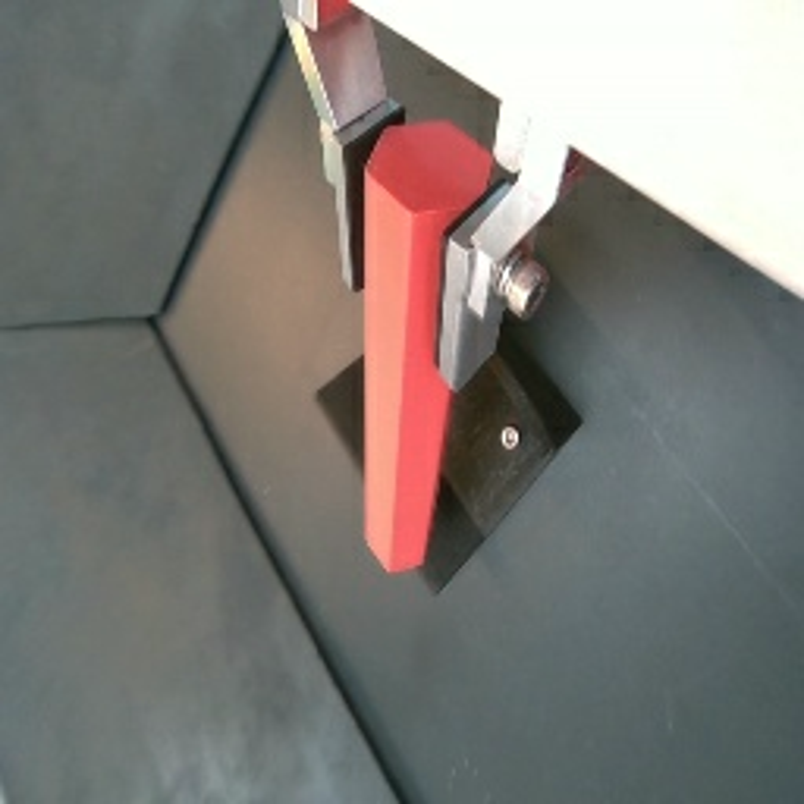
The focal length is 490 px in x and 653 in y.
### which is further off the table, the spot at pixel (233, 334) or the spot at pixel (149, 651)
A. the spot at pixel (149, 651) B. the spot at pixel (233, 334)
A. the spot at pixel (149, 651)

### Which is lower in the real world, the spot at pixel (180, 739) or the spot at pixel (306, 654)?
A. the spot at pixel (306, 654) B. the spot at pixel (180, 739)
A. the spot at pixel (306, 654)

